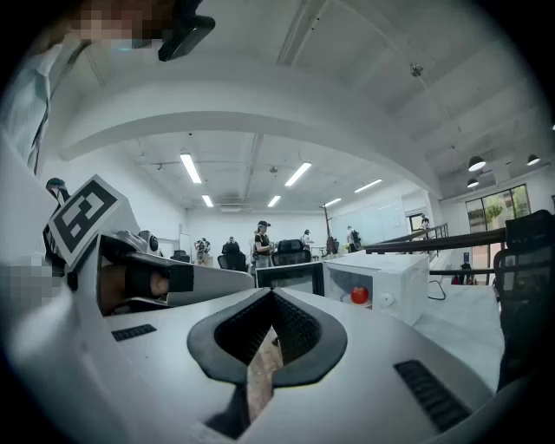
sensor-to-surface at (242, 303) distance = 0.08 meters
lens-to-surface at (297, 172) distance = 3.27 meters
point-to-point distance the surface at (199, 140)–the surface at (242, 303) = 3.41 meters
